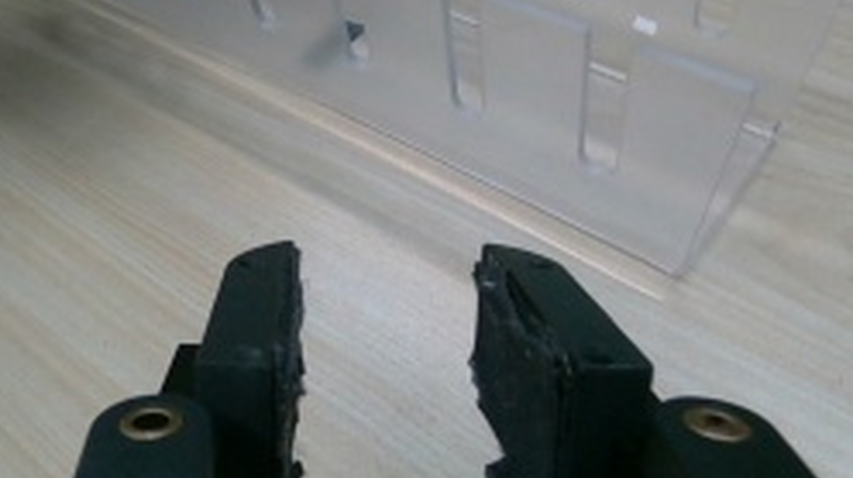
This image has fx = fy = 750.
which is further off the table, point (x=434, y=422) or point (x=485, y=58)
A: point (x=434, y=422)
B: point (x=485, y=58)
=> B
